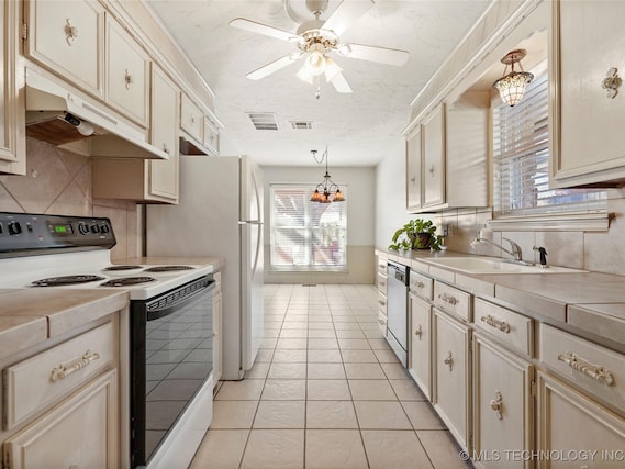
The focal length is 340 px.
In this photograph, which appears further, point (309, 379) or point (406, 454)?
point (309, 379)

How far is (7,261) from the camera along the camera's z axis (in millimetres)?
1296

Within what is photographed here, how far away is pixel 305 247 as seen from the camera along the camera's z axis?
7139 mm

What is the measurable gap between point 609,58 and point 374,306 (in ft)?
13.9

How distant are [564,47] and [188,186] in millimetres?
2324

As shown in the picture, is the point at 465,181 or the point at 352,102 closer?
the point at 465,181

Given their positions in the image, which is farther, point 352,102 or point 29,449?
point 352,102

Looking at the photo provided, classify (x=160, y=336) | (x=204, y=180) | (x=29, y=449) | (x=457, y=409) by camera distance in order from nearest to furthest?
(x=29, y=449) < (x=160, y=336) < (x=457, y=409) < (x=204, y=180)

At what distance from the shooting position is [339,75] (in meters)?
2.19

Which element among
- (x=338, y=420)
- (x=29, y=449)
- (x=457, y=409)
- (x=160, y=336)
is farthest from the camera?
(x=338, y=420)

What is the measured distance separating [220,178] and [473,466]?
7.57 ft

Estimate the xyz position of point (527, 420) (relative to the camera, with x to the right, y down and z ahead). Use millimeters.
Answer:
(723, 624, 1140)

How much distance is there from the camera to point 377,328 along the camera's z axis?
12.9 ft

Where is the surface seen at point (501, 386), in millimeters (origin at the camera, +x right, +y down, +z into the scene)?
(727, 584, 1305)

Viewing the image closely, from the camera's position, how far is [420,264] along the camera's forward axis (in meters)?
2.24

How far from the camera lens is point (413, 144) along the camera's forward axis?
333 centimetres

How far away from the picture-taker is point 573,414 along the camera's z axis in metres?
0.96

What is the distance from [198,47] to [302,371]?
2675 mm

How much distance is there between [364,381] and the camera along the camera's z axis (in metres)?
2.56

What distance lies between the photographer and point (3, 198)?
139cm

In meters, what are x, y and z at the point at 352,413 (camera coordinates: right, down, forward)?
(0.25, 1.13, 2.12)

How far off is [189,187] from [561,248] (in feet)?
7.96

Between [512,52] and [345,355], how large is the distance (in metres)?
2.59
